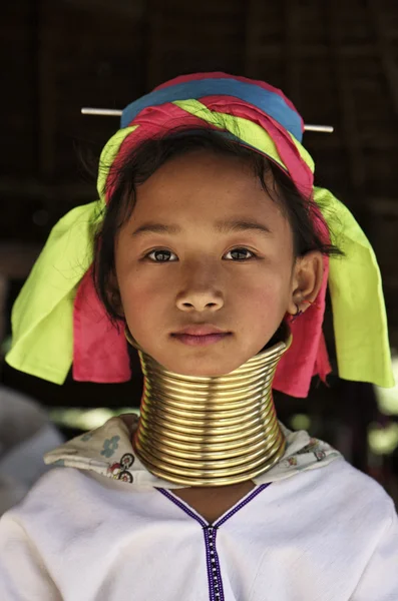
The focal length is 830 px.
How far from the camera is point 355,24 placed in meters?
3.55

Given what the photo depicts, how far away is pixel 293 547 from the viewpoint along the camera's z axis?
189 centimetres

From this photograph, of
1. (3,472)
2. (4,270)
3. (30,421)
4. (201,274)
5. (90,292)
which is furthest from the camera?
(4,270)

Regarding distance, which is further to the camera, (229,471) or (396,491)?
(396,491)

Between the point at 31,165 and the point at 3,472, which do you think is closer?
the point at 3,472

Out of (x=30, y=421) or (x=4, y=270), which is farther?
(x=4, y=270)

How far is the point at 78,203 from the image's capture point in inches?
173

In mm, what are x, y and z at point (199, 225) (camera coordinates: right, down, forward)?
(0, -163, 1812)

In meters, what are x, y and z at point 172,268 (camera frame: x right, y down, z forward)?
(-0.06, -0.07, 1.83)

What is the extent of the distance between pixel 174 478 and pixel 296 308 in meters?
0.52

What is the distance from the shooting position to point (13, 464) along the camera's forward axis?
2.86m

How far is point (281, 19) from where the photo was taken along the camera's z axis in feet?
11.7

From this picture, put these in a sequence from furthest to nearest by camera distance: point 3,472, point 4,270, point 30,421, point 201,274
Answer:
1. point 4,270
2. point 30,421
3. point 3,472
4. point 201,274

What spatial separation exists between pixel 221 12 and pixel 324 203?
1731 mm

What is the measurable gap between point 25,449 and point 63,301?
0.99m

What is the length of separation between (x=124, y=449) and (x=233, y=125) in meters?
0.82

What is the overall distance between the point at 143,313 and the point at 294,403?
3.07 m

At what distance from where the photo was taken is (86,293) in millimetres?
2195

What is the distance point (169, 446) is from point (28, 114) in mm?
2483

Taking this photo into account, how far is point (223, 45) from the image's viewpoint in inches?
143

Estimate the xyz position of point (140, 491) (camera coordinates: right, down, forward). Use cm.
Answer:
(-14, 45, 196)

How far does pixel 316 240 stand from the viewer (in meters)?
2.11

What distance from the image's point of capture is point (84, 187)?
4266 millimetres
